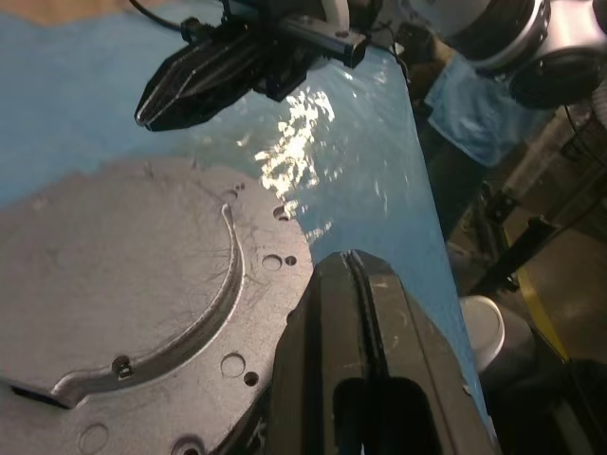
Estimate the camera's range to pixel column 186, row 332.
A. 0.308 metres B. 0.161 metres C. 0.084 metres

C

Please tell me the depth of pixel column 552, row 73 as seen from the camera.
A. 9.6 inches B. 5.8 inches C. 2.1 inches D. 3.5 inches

A

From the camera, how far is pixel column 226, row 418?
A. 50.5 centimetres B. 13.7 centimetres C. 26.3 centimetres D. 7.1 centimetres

D

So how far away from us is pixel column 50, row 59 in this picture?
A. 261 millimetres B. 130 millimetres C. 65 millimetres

A

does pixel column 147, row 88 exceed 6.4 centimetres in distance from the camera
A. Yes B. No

A

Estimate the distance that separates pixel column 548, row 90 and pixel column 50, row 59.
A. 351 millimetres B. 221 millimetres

A

